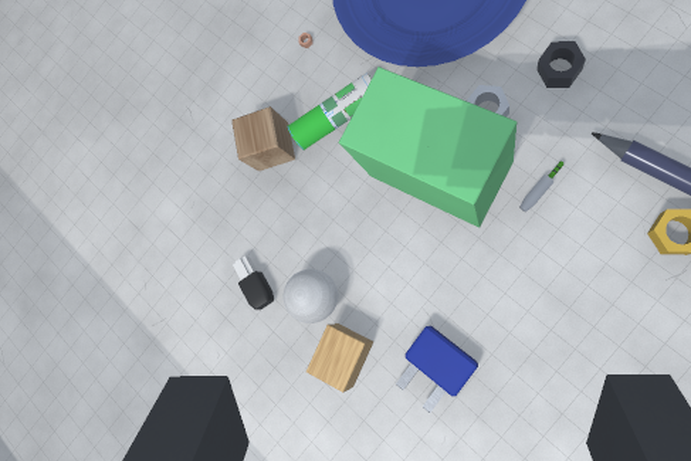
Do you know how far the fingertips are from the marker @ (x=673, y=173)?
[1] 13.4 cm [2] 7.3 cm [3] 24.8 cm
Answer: [3] 24.8 cm
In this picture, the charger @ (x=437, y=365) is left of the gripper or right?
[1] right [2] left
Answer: [1] right
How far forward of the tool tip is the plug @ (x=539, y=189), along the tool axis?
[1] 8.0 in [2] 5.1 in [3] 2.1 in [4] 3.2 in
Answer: [1] 8.0 in
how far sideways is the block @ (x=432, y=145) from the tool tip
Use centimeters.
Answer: Right 1.2 cm.
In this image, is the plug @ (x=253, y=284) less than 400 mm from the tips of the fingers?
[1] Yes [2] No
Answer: [1] Yes
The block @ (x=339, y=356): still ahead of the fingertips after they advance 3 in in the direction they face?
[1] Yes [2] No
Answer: [1] Yes
